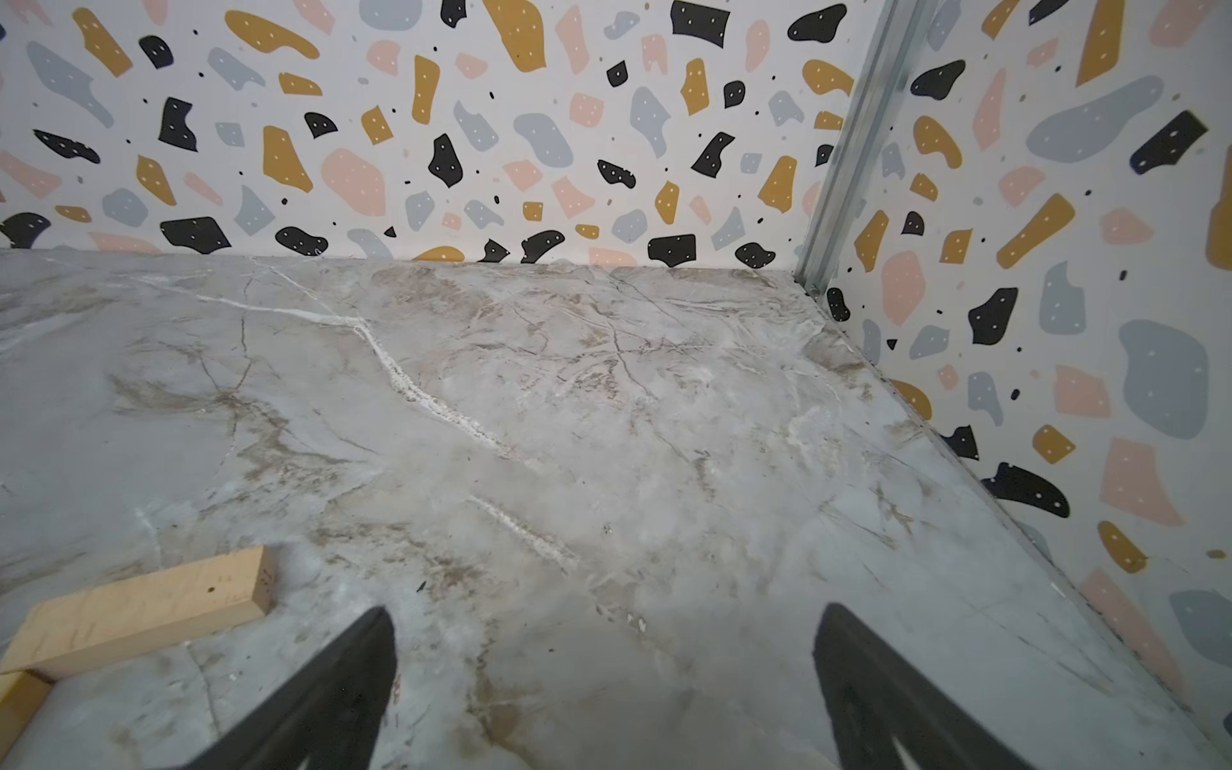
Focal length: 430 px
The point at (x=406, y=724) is 0.00 m above the tabletop.
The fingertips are 0.10 m off the tabletop.
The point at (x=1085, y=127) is 0.17 m above the tabletop.
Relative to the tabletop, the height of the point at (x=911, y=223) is 0.08 m.
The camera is 0.19 m above the tabletop.
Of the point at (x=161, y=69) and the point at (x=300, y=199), the point at (x=161, y=69) is higher.
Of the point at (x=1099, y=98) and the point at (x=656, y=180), the point at (x=1099, y=98) is higher.
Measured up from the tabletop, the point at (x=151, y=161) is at 0.07 m.
